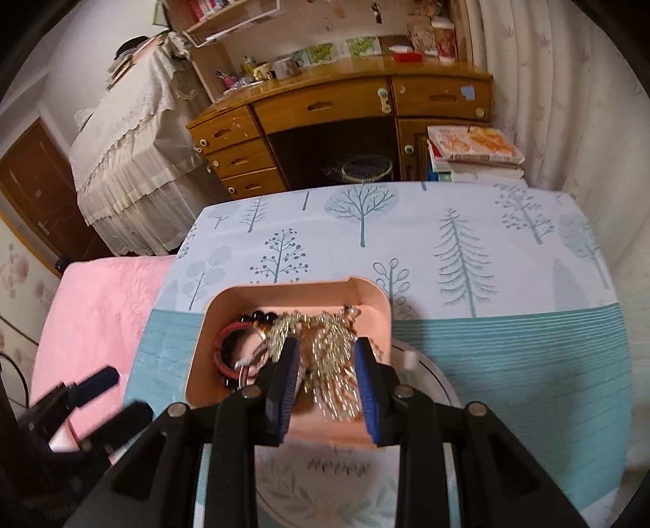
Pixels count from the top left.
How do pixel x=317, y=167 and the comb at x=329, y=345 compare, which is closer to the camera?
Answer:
the comb at x=329, y=345
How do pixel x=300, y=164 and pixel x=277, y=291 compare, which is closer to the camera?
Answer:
pixel x=277, y=291
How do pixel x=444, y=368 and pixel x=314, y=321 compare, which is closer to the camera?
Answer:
pixel x=444, y=368
